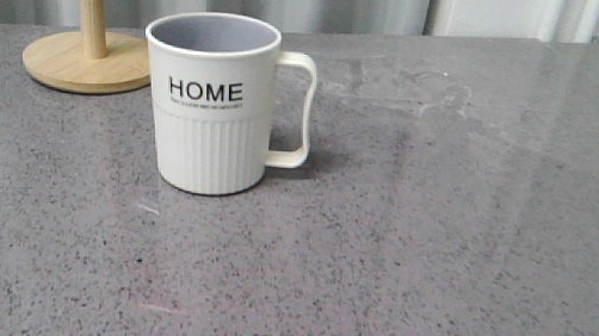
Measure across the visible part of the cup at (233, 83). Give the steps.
Real size ≈ 11.2 cm
Edges: (228, 14), (243, 190)
Size in pixels = sqrt((243 - 228)^2 + (190 - 14)^2) = 177 px
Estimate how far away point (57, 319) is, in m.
0.276
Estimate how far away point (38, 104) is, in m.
0.474
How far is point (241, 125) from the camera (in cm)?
34.3
